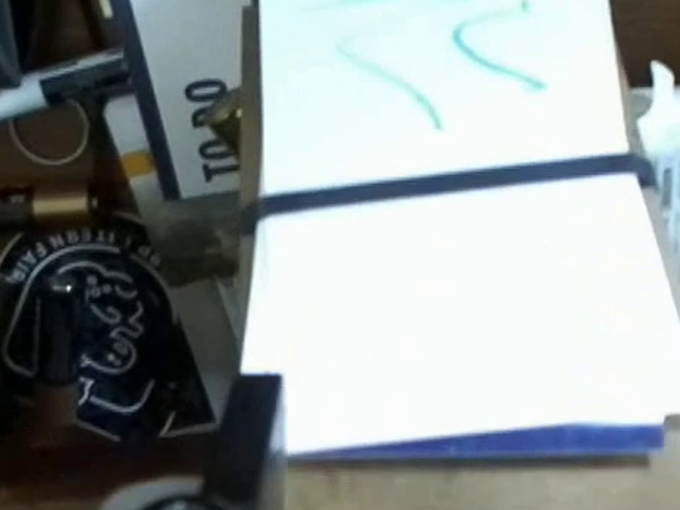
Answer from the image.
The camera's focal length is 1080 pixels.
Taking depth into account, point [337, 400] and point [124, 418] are 182 millimetres apart.
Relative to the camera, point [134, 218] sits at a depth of 320 millimetres.
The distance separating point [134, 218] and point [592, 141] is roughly 156 millimetres.
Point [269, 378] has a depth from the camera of 150 millimetres.
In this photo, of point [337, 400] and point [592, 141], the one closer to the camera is point [337, 400].
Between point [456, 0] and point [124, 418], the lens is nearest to point [456, 0].
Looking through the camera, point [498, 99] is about 219 millimetres away.
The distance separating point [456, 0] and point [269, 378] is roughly 122 millimetres.
